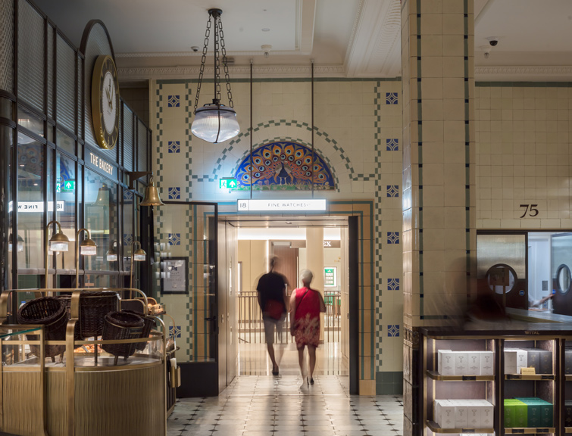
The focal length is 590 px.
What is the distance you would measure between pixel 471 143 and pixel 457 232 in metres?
0.73

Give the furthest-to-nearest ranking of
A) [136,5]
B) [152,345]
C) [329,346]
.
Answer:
1. [329,346]
2. [136,5]
3. [152,345]

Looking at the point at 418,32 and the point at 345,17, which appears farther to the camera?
the point at 345,17

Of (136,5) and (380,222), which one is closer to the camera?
(136,5)

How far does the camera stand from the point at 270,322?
1002cm

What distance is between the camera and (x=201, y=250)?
8.51 m

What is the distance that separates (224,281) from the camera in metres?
9.18

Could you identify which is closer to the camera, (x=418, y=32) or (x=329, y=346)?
(x=418, y=32)

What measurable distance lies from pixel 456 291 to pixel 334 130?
15.0ft

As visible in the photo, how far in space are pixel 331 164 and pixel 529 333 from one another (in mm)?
4729

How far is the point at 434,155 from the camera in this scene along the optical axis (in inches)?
188

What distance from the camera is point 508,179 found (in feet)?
29.1

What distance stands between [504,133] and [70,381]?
748 cm

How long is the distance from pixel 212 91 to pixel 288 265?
1309 centimetres

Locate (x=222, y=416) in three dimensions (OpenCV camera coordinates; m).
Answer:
(-0.77, 2.41, 7.19)

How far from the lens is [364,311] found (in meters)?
8.77

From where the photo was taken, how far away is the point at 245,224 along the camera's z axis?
9.88 metres

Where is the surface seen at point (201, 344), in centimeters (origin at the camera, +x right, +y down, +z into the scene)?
(-120, 181, 846)

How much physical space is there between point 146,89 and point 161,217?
2.10m

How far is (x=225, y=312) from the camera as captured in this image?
30.4 ft

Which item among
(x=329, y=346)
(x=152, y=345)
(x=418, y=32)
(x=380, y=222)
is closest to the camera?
(x=152, y=345)

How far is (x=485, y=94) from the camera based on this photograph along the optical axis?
29.2 feet

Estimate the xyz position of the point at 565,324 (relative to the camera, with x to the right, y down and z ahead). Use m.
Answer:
(2.47, 0.94, 5.23)
